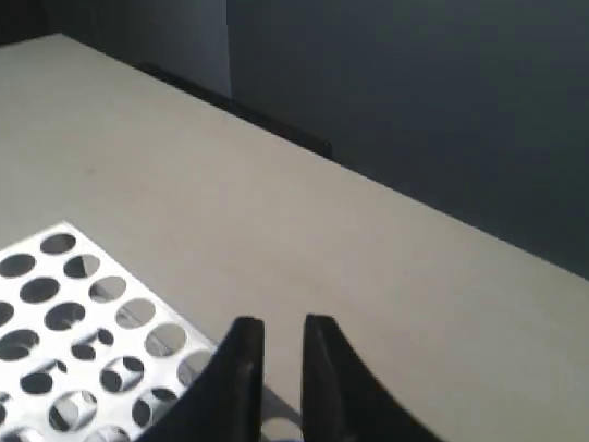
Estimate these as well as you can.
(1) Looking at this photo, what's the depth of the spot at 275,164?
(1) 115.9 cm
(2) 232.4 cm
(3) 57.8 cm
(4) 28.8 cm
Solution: 3
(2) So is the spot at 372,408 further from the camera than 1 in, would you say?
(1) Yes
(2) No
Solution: 1
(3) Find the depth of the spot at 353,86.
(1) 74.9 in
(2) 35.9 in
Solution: 2
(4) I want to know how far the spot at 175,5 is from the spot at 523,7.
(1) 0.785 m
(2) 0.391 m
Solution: 1
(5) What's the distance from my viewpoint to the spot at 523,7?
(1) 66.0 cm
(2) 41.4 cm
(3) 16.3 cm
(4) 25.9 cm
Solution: 1
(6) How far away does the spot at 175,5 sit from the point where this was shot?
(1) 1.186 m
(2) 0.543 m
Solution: 1
